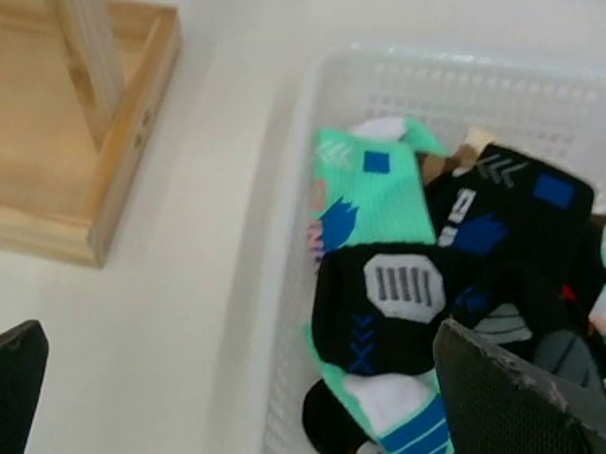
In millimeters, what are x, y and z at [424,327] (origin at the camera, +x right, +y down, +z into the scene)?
(72, 60, 382)

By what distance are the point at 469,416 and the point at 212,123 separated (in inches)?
18.24

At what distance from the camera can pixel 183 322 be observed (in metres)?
0.47

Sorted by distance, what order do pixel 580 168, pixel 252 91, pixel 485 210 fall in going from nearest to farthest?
pixel 485 210
pixel 580 168
pixel 252 91

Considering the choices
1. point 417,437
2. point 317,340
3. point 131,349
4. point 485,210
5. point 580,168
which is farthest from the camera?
point 580,168

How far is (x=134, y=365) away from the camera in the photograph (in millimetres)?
448

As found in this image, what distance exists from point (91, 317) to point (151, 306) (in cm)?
4.5

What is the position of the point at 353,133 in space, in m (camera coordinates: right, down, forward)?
(0.038, -0.071, 0.492)

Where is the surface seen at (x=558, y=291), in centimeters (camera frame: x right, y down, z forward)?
(16.0, 4.1, 40.9)

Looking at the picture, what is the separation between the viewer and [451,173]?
1.455 feet

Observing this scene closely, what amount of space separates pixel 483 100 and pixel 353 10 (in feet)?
0.68

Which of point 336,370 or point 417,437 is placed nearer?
point 417,437

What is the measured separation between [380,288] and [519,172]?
4.52 inches

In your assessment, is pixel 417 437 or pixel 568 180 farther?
pixel 568 180

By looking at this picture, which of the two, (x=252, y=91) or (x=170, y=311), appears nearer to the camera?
(x=170, y=311)

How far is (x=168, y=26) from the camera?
0.54 m

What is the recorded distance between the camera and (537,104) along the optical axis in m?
0.49

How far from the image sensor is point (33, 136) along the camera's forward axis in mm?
534

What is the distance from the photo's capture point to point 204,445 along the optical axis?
1.395 ft

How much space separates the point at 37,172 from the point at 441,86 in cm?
33.3

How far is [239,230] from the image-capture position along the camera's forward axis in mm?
508

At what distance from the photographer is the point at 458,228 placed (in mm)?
416

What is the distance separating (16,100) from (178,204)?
18.4 centimetres
